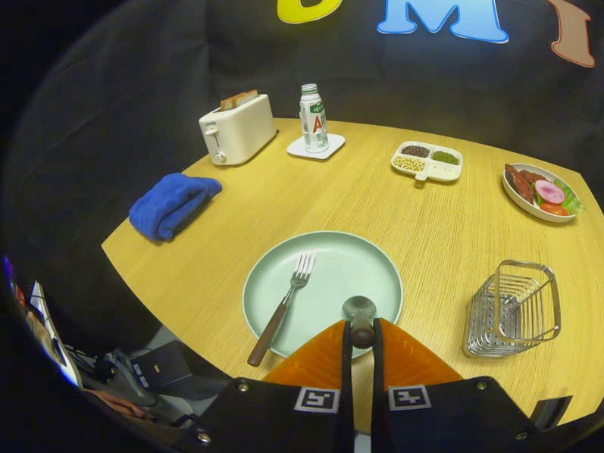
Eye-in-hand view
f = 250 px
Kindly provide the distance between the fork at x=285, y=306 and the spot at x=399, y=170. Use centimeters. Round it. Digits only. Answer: 37
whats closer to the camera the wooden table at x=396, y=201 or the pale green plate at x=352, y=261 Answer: pale green plate
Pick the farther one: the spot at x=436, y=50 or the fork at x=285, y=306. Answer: spot at x=436, y=50
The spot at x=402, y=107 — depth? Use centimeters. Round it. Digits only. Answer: 61
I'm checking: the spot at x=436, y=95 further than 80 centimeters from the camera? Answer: No.
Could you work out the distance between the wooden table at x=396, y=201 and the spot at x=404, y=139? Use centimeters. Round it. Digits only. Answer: 30
